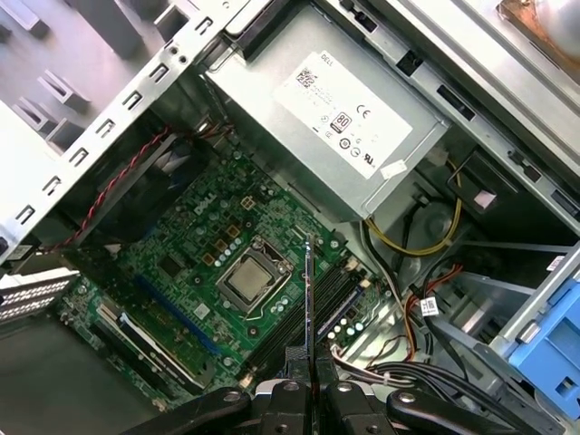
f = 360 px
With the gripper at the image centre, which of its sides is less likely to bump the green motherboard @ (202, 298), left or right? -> right
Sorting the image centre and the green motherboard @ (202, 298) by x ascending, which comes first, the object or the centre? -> the object
